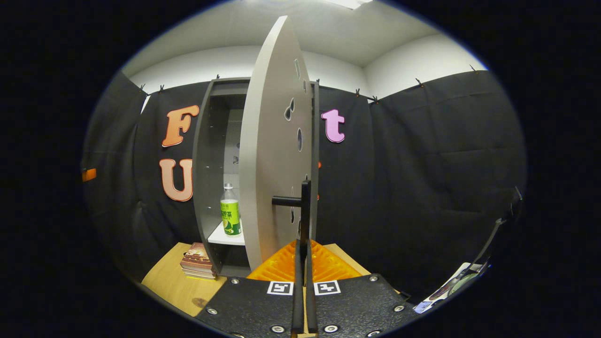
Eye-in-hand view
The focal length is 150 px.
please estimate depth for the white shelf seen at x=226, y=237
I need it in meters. about 0.278 m
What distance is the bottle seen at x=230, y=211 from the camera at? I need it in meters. about 0.276 m
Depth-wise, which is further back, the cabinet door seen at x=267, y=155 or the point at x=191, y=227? the point at x=191, y=227
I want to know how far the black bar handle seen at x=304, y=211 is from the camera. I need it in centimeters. about 12.0 cm
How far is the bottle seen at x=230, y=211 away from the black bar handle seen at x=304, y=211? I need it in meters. about 0.222 m
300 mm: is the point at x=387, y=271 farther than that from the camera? yep
